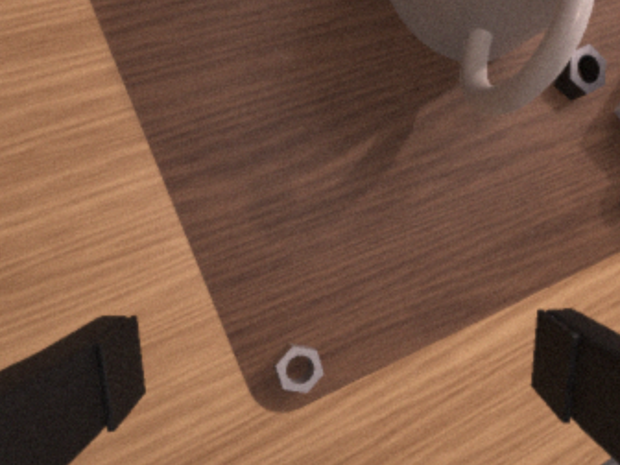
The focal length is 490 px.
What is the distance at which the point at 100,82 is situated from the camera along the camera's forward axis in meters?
0.176

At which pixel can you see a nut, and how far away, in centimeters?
(305, 377), 18.4 centimeters

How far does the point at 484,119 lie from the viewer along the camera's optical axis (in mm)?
214

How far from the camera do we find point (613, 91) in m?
0.233

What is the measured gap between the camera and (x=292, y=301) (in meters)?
0.188

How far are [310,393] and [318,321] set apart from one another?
0.028 metres

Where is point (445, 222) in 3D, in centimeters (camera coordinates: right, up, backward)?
(5.8, 0.4, -20.7)

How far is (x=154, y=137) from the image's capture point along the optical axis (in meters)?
0.179

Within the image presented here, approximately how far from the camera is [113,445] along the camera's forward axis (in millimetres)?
169

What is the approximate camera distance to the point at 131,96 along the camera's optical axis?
178 millimetres

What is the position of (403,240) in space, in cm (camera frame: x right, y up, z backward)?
(3.9, -0.4, -20.1)

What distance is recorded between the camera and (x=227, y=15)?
0.188 meters
